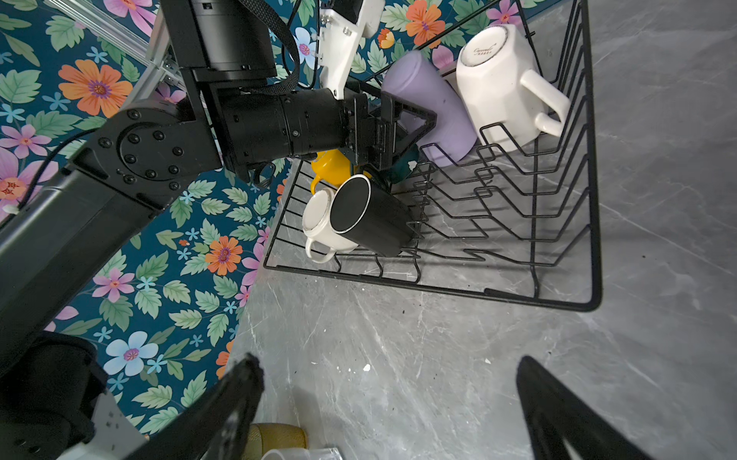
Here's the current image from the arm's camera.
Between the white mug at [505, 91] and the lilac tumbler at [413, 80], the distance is 3.8 in.
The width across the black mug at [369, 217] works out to 3.0 in.
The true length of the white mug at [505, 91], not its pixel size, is 5.0 in.
